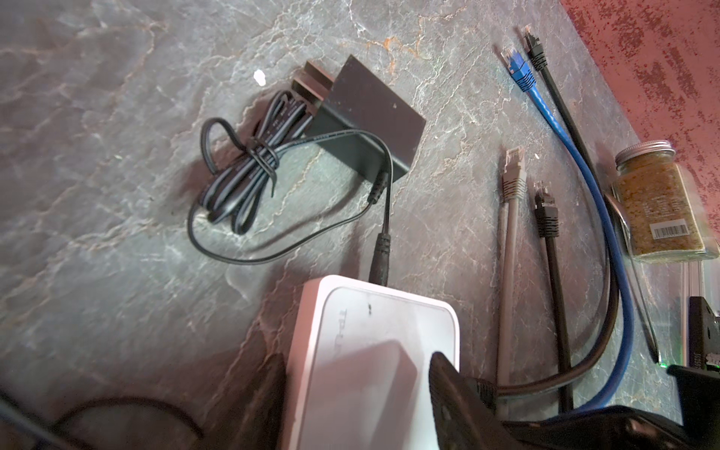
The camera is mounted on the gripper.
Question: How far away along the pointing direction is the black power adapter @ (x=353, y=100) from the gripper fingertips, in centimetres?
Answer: 6.1

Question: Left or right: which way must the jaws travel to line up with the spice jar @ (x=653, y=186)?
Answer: right

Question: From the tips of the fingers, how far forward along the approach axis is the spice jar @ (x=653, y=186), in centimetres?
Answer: 17.6

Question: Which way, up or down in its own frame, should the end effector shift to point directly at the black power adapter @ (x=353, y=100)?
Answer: up

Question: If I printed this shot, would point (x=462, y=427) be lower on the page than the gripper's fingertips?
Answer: yes

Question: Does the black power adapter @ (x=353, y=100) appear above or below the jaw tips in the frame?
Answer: above

